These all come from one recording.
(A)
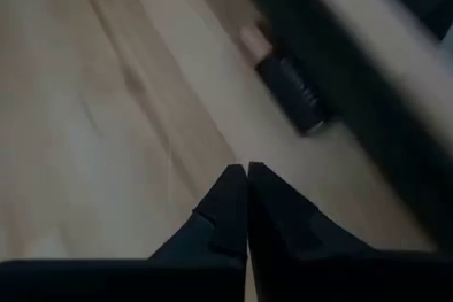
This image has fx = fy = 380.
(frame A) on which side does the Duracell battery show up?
Right.
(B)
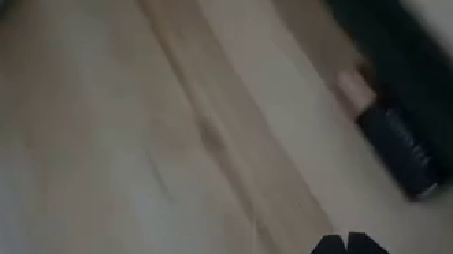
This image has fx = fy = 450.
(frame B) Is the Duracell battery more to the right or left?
Right.
